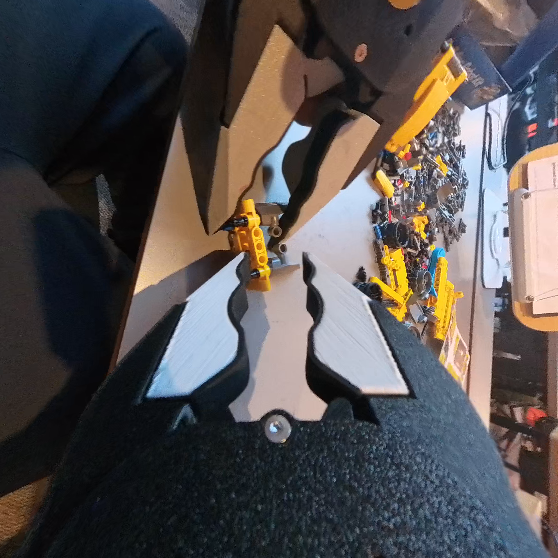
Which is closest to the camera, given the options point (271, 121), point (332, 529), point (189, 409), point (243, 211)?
point (332, 529)

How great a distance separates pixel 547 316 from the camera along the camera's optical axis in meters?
0.45

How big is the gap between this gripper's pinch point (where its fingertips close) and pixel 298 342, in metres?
0.09

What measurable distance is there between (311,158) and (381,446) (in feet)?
0.46

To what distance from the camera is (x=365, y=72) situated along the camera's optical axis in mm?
107

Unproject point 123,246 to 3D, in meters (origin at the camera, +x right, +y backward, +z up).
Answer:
(-0.354, -0.534, 0.075)

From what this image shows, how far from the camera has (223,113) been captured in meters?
0.10

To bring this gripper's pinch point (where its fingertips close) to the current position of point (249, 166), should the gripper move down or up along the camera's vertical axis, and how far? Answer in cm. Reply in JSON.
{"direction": "up", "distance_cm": 4.4}

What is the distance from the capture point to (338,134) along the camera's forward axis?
0.13m

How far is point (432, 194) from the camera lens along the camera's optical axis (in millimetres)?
337

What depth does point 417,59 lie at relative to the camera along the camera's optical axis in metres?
0.11

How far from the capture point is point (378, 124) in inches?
5.15

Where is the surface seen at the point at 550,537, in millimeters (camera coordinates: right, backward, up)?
(1215, -1047, -1155)

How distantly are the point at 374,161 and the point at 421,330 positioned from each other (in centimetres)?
24.2

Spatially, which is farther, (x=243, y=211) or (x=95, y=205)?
(x=95, y=205)

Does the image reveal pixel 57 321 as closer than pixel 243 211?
No

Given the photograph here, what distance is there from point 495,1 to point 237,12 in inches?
16.93

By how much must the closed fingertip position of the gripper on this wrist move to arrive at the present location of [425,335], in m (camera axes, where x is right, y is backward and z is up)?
(0.218, -0.195, -0.097)

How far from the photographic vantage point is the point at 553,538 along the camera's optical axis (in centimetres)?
103.8

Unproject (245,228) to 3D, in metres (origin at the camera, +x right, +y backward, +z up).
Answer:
(-0.021, -0.145, 0.031)

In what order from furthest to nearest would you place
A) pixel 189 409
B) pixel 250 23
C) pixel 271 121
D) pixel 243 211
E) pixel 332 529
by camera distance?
pixel 243 211 > pixel 271 121 > pixel 250 23 > pixel 189 409 > pixel 332 529

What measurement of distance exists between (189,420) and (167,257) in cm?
10.4

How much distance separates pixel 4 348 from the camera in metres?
0.17

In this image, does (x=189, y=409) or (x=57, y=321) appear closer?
(x=189, y=409)

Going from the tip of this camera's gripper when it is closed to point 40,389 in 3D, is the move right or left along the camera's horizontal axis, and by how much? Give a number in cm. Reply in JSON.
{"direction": "left", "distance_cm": 19.0}

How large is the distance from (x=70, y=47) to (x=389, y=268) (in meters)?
0.37

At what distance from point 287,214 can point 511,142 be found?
2.61 m
